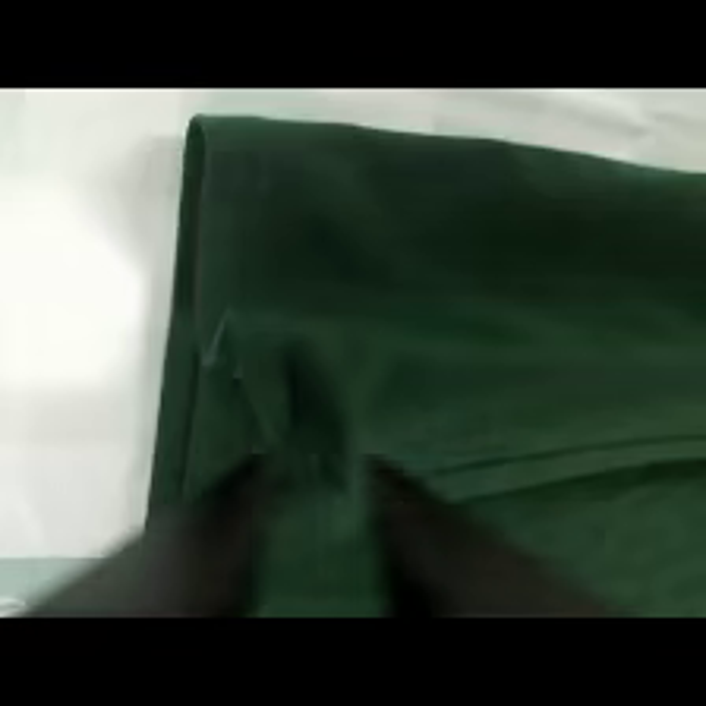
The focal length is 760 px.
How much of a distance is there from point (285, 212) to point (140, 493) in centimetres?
10.1

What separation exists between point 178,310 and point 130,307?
0.56 inches

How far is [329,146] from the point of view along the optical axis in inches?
9.08

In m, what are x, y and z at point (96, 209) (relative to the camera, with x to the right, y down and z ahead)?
(-0.066, -0.044, 0.213)

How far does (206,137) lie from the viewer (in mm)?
218

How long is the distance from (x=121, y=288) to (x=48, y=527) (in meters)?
0.080

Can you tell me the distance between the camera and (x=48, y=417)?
0.745 ft

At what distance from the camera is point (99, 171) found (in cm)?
21.0

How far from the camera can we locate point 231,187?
0.227 meters

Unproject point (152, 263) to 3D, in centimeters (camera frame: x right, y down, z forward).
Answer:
(-5.2, -3.0, 22.3)

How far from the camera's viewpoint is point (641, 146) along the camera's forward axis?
0.892 ft

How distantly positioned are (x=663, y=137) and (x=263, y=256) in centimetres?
15.5

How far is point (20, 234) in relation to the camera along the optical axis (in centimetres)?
20.8

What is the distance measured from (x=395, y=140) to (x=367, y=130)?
0.010m

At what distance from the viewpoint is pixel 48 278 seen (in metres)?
0.215

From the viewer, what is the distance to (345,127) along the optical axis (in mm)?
230

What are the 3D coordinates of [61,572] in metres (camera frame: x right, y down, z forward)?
(-0.086, 0.067, 0.244)
